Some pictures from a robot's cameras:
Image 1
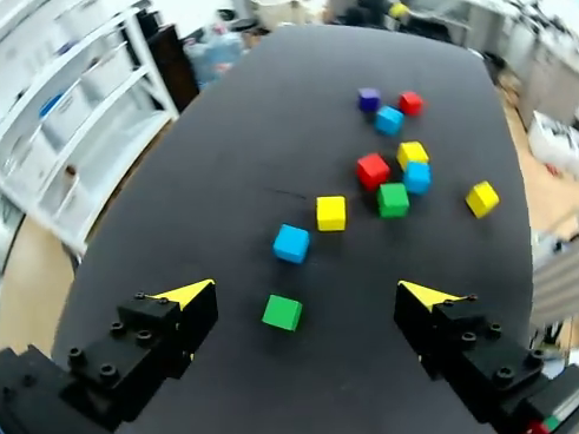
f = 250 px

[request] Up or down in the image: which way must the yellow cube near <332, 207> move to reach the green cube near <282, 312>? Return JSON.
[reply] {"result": "down"}
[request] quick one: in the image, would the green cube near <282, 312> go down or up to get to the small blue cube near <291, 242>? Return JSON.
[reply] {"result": "up"}
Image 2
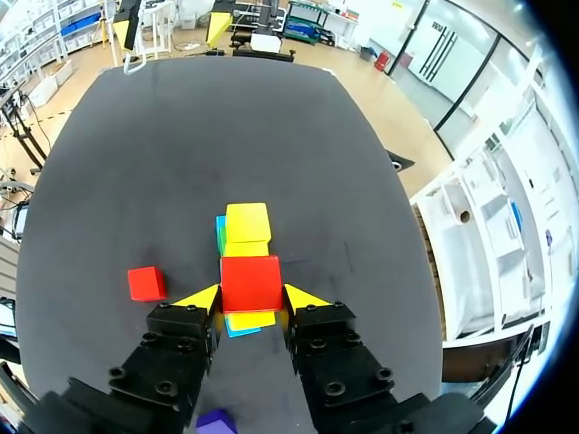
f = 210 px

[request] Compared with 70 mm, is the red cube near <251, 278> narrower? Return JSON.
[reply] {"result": true}
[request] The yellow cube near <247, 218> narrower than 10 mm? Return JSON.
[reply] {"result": false}
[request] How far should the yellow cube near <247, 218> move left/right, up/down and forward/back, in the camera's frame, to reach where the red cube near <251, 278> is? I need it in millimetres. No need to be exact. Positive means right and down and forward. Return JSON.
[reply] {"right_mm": 4, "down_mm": 31, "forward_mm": -45}
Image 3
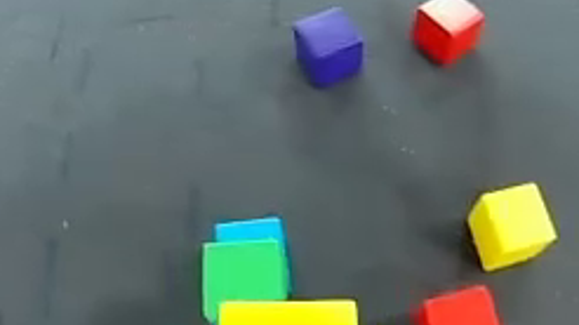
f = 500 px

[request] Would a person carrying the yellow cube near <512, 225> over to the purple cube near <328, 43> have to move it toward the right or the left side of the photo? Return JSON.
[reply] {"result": "left"}
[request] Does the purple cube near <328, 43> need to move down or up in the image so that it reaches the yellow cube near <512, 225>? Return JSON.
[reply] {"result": "down"}
